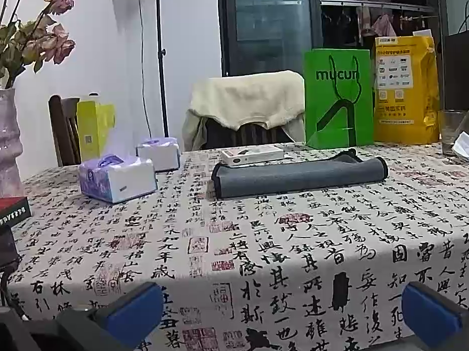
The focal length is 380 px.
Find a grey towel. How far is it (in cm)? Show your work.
Pixel: (298, 175)
Endpoints: (212, 183), (386, 163)
Apparent span = √((386 - 212)² + (183 - 163)²) = 175 px
Actual span ≈ 29.4 cm
Distance = focal length × actual span / apparent span = 380 × 29.4 / 175 = 63.8 cm
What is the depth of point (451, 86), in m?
1.010
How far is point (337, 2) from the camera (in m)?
3.008
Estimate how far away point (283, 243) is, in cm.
40.3
